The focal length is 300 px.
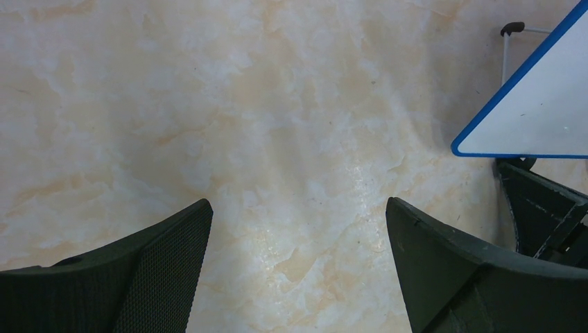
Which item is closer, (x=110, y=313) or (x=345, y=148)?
(x=110, y=313)

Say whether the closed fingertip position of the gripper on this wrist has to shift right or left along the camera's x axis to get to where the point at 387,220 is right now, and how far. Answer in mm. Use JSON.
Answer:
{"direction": "right", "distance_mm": 44}

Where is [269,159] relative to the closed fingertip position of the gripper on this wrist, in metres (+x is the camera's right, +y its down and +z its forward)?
(-0.028, -0.026, 0.136)

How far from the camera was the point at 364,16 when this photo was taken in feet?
1.01

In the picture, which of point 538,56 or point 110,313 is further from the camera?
point 538,56

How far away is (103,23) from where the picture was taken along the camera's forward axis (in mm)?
255

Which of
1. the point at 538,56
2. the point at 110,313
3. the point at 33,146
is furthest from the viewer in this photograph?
the point at 33,146

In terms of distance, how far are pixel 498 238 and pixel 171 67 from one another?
39.4cm

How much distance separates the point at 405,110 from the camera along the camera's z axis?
12.53 inches

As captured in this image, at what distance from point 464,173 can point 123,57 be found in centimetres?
36.2

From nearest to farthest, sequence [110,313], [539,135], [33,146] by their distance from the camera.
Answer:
[110,313]
[33,146]
[539,135]

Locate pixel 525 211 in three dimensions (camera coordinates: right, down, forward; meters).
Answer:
(0.234, 0.046, 0.306)

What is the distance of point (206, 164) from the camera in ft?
0.90

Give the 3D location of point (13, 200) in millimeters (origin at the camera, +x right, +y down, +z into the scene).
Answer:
(-231, 27, 240)

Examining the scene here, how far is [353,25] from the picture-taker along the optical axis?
1.003 feet

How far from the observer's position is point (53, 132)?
246mm

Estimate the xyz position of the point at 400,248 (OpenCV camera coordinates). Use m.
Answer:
(0.044, 0.035, 0.128)

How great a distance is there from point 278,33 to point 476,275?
10.73 inches

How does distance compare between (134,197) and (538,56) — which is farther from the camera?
(134,197)

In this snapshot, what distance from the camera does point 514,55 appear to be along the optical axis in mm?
351

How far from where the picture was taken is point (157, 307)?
0.303 feet

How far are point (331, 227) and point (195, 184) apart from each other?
13.7 centimetres

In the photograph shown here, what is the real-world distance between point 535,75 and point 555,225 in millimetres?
147

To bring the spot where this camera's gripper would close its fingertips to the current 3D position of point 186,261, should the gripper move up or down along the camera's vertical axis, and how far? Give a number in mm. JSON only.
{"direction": "down", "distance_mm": 18}

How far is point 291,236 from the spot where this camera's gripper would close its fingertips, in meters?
0.15

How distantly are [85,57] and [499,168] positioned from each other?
0.43 metres

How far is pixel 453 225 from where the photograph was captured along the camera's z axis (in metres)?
0.33
